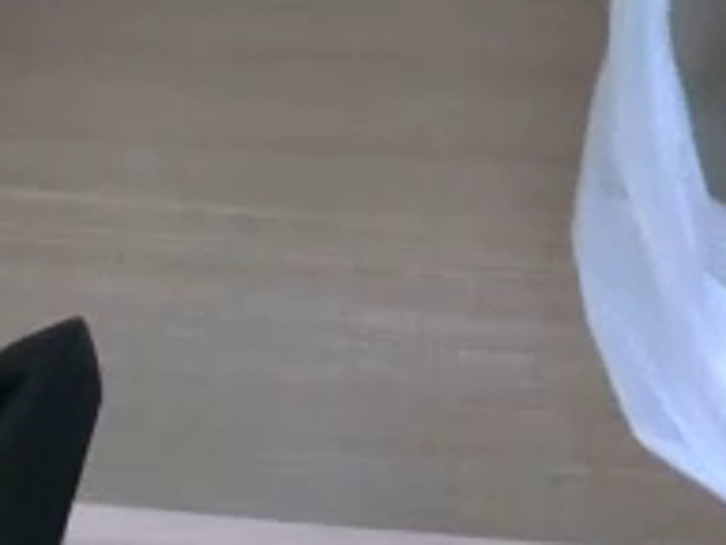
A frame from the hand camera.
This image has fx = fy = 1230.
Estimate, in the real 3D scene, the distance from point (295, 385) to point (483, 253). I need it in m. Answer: 0.085 meters.
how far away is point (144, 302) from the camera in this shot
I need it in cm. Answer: 44.8 centimeters.
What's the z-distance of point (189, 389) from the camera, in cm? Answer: 42.3 centimeters.
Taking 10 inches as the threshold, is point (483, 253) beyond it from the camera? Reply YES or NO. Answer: YES.
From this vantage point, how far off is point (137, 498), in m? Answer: 0.398 meters.
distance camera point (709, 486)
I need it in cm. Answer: 38.3 centimeters.
